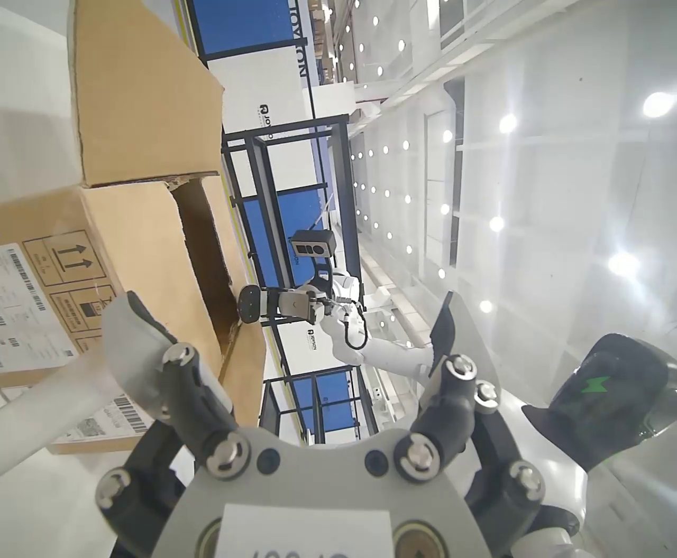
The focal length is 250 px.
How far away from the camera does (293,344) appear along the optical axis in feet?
11.996

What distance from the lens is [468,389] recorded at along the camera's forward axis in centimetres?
7.4

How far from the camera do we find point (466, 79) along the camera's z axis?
172.97 inches

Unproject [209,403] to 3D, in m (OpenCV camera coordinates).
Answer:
(-0.034, 0.036, 0.075)

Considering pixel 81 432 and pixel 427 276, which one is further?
pixel 427 276

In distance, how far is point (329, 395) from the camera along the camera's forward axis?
3429mm

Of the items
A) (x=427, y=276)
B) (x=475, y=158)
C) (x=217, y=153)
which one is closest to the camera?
(x=217, y=153)

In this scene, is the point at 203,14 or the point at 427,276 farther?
the point at 427,276

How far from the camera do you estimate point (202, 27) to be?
228.0 cm

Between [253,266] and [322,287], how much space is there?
307.0 cm

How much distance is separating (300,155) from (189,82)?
296.9 centimetres

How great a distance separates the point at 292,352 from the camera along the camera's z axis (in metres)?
3.705

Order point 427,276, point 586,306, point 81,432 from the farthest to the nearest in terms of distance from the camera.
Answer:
point 427,276, point 586,306, point 81,432

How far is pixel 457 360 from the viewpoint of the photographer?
8.2 cm

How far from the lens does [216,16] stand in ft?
7.379

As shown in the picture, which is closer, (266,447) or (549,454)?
(266,447)

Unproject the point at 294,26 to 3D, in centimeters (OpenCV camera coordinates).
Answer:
(-28.3, -253.7, 234.2)

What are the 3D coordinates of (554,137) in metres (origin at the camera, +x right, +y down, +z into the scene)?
(3.517, -2.246, 3.590)

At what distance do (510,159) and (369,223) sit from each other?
368.6cm

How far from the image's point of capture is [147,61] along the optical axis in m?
0.170

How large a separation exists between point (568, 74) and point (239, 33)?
14.641 feet

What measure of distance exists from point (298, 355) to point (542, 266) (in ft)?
14.396

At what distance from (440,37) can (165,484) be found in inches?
240.96
